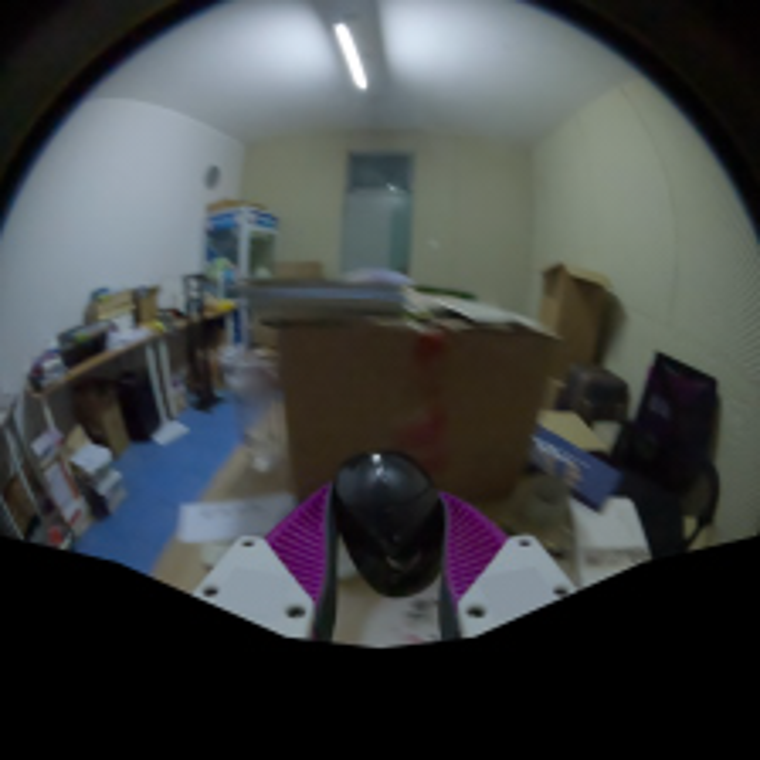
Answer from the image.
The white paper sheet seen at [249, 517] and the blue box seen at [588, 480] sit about 67 centimetres from each other.
